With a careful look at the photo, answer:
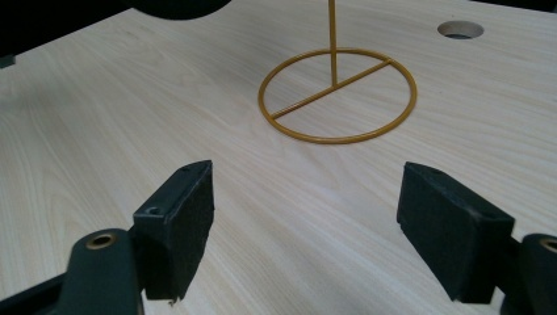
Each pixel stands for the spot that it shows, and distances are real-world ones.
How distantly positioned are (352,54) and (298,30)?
9.9 centimetres

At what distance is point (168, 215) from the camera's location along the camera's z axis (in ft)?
0.220

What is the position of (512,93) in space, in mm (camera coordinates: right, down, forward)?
(214, -58, 257)

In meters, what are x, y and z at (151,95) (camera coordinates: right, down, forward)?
(-0.155, -0.076, 0.349)

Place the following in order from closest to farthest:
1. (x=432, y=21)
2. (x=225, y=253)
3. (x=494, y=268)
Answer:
(x=494, y=268) → (x=225, y=253) → (x=432, y=21)

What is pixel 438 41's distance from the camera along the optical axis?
328mm

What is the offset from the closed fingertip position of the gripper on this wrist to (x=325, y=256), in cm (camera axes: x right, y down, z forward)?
(2.2, 5.9, 7.4)

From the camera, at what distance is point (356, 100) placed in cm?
28.4

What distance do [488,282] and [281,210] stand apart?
15.3 cm

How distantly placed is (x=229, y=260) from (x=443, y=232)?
0.489 feet

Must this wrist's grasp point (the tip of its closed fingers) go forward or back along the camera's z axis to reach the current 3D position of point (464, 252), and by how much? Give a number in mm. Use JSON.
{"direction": "back", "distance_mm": 42}

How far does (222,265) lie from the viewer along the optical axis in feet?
0.634

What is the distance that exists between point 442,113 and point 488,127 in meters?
0.037

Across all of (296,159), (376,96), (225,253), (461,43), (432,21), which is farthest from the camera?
(432,21)

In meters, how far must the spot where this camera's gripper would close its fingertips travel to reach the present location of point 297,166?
0.129

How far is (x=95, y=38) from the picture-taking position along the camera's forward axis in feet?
1.666

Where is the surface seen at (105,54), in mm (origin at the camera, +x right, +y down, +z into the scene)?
(-275, -164, 453)

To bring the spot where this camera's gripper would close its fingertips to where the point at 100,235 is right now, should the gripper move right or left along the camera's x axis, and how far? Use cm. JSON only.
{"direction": "left", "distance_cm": 5.0}

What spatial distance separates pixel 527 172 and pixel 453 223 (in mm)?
188

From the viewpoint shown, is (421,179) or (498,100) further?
(498,100)

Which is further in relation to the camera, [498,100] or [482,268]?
[498,100]

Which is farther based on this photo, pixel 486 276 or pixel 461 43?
pixel 461 43

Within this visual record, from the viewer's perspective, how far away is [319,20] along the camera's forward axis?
0.409m

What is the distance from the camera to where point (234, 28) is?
43.8 centimetres

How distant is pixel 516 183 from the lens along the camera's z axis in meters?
0.201

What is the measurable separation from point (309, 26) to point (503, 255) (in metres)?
0.392

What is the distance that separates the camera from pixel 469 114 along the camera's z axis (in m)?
0.249
